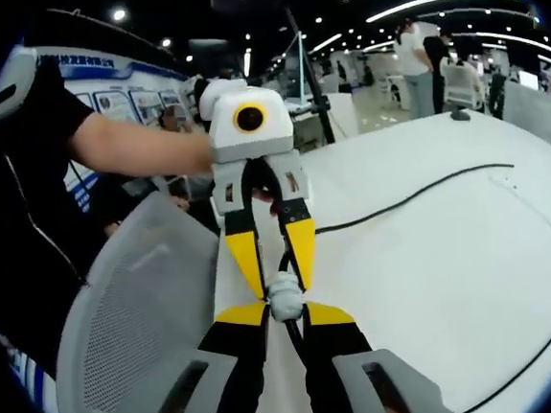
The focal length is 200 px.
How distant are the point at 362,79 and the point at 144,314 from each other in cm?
575.3

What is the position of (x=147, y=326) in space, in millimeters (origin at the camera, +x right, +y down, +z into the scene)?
(-162, 151, 186)

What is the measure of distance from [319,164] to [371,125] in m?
3.29

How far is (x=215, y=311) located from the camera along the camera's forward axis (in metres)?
0.25

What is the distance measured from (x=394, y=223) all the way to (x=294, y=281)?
227 millimetres

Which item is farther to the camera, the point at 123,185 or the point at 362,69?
the point at 362,69

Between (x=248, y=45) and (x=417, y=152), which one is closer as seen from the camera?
(x=417, y=152)

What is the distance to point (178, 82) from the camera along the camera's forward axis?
141.13 inches

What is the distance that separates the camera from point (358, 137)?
0.61 m

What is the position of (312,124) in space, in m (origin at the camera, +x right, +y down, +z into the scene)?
(0.432, -0.954, 2.196)

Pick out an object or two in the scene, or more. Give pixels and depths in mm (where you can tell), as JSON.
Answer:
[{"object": "black cable", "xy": [295, 335]}, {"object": "grey mesh chair", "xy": [136, 313]}, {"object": "gland", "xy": [286, 298], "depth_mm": 106}]

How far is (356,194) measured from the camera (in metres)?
0.37

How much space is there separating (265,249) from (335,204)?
0.494ft

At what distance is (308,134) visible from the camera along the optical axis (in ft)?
7.80

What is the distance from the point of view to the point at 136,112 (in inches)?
81.99

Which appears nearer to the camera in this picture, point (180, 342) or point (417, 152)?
point (180, 342)

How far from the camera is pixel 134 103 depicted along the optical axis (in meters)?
2.04

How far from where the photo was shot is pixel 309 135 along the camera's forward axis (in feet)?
7.80
